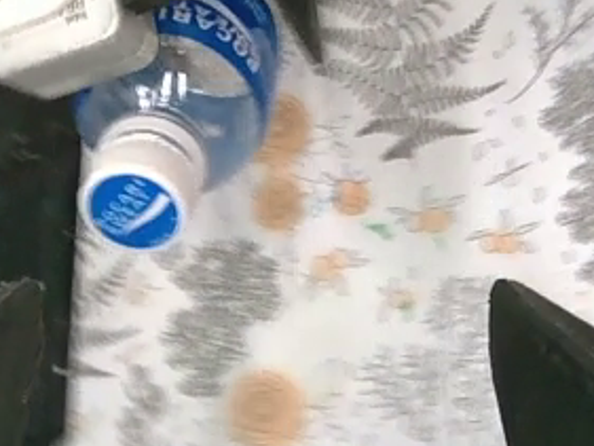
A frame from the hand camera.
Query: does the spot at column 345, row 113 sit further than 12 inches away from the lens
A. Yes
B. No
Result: A
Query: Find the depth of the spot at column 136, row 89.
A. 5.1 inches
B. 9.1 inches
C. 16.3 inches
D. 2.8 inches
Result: B
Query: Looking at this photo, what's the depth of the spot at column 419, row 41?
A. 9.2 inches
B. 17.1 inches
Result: B
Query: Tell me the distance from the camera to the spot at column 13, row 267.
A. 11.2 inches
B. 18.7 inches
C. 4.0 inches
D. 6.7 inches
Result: B
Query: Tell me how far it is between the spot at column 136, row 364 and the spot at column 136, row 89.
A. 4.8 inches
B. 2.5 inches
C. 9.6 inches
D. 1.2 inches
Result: C
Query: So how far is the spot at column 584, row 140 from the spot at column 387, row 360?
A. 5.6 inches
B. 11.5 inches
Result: A
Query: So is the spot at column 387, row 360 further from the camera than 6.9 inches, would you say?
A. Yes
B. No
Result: A
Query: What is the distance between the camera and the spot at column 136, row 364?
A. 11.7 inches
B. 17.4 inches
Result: B
